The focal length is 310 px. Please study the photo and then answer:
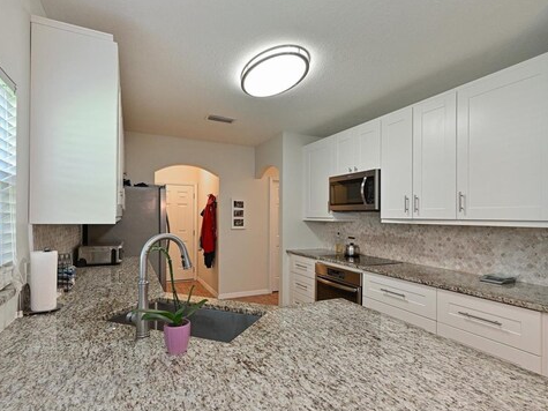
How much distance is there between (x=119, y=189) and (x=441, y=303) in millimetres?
2405

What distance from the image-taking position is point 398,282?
2.47 meters

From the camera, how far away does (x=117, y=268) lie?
8.66ft

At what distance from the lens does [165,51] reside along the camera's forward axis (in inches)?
83.2

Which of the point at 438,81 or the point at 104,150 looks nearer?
the point at 104,150

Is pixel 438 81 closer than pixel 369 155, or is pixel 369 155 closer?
pixel 438 81

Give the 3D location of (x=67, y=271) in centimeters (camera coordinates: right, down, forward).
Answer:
(-124, 40, 189)

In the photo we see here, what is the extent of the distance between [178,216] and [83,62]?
4834 millimetres

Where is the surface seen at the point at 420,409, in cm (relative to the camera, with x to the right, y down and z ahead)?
(33, 46, 70)

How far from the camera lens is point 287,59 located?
2.04 meters

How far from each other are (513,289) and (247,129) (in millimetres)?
3163

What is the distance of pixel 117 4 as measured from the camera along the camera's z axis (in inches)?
64.6

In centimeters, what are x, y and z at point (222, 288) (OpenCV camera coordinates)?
(-79, 126, 476)

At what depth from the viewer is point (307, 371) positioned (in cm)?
87

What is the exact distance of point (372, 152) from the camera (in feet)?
10.1

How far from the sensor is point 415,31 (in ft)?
5.99

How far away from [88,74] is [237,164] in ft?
11.0

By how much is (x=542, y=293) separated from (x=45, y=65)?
9.81 feet

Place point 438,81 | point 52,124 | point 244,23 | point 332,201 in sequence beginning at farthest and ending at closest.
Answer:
1. point 332,201
2. point 438,81
3. point 244,23
4. point 52,124

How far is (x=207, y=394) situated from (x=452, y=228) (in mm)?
2608

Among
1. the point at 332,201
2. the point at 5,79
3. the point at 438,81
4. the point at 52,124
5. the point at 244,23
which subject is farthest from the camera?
the point at 332,201

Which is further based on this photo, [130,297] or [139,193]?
[139,193]

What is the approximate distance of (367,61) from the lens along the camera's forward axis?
219 cm
